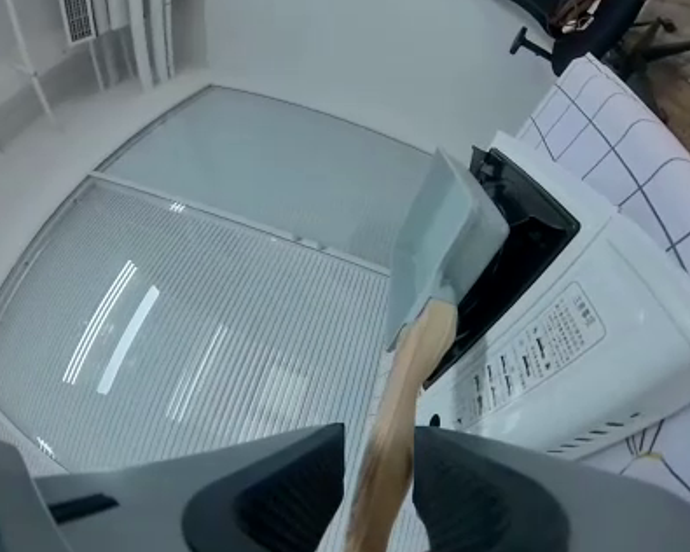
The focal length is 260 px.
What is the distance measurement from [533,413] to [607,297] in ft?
0.236

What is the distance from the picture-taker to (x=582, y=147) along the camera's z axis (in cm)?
21.9

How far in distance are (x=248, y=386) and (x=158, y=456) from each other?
0.358m

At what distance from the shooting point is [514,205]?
0.191 meters

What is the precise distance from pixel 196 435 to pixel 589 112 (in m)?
1.095

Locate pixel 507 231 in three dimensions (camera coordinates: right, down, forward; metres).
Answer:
(0.106, -0.032, 0.154)

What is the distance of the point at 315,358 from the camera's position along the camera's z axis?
84.9cm

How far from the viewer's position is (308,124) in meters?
1.569

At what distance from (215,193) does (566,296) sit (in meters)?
1.305

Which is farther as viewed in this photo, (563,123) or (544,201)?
(563,123)

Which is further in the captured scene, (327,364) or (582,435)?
(327,364)

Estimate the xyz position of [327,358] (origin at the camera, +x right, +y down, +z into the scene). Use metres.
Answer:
(-0.062, 0.274, 0.855)

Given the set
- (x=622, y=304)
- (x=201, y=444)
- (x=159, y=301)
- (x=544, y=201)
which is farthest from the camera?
(x=159, y=301)

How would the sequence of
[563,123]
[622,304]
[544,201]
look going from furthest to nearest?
[563,123], [544,201], [622,304]

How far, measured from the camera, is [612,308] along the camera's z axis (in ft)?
0.275

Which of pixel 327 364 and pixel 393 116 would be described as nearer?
pixel 327 364

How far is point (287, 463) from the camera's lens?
0.061 m

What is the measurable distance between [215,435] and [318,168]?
4.086ft

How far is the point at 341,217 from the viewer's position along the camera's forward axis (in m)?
1.194

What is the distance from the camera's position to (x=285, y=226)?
3.636 ft

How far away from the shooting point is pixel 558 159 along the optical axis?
0.850ft

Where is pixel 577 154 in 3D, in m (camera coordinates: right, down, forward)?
(0.259, -0.149, 0.225)

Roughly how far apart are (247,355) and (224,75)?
79.02 inches
